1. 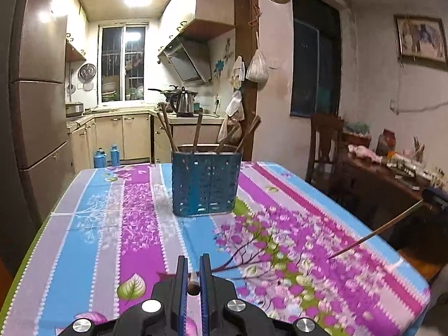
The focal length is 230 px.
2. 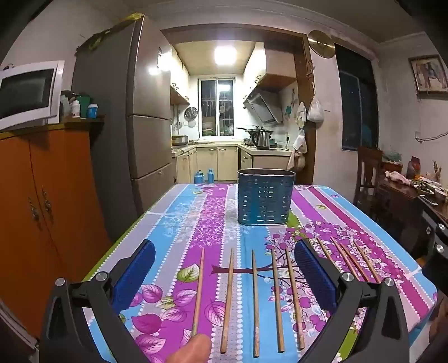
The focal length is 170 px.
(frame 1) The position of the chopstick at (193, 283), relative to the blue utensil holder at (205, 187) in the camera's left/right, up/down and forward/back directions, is 2.7 centimeters left, 7.7 centimeters down and 35.3 centimeters back.
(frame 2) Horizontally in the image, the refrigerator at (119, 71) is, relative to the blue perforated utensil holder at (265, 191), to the left.
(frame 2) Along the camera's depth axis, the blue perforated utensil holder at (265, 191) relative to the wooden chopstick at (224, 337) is farther.
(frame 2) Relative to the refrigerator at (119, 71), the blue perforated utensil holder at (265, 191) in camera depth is closer.
